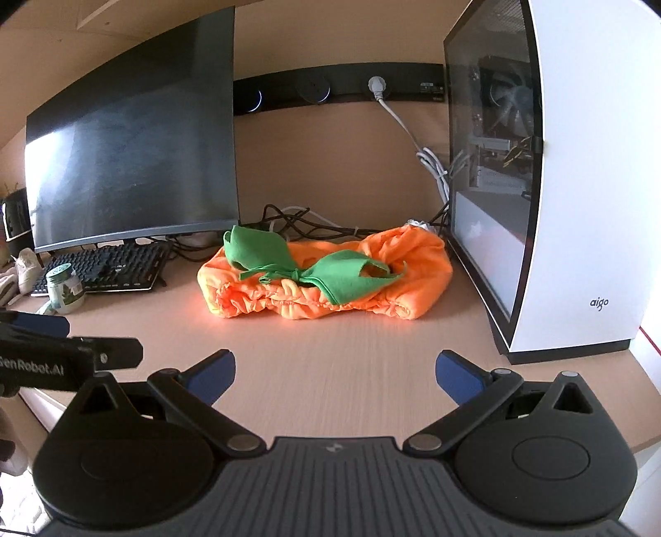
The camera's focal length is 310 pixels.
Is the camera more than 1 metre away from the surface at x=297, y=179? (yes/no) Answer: No.
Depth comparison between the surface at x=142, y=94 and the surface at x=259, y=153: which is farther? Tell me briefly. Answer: The surface at x=259, y=153 is further away.
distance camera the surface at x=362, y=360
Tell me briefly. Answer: Depth: 0.330 metres.
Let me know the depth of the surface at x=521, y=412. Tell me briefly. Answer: Roughly 0.077 metres.
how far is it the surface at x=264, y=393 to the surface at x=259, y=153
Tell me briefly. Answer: Just about 0.510 metres.
